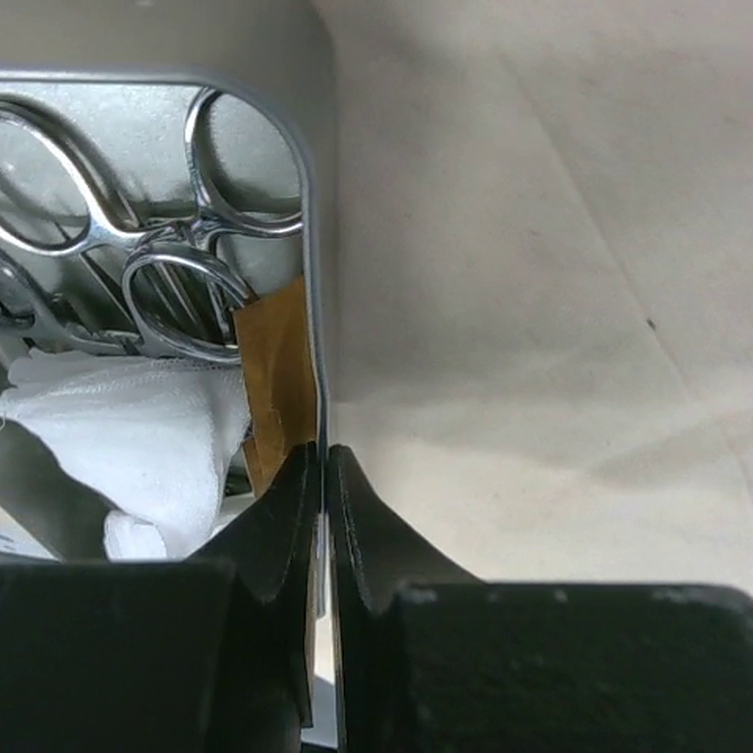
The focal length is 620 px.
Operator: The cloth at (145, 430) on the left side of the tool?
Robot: Yes.
